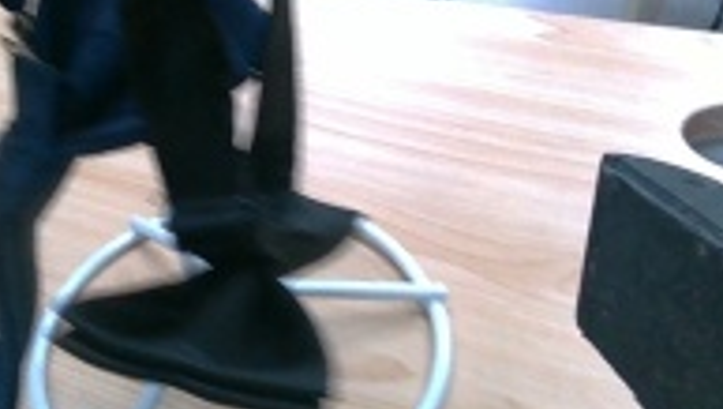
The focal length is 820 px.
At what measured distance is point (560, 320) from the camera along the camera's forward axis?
0.275 m

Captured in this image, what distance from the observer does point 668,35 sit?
412 mm

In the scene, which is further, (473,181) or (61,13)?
(473,181)

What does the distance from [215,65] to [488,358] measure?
14.7cm

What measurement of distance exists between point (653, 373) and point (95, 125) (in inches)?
4.60

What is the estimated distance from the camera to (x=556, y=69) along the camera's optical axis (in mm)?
391

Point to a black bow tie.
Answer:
(219, 324)

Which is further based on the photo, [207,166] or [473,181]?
[473,181]

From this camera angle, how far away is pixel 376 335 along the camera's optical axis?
0.268 meters

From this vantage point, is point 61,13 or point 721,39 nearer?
point 61,13

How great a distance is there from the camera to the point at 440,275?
28.9 cm

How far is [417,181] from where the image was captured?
0.329m

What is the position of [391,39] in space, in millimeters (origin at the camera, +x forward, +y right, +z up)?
(418, 14, 84)

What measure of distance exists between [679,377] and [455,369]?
173 mm

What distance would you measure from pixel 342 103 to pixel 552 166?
97mm

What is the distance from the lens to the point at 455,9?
442 millimetres

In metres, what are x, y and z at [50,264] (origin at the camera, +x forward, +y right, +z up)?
(0.295, -0.118, -0.023)

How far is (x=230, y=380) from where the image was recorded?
158 mm
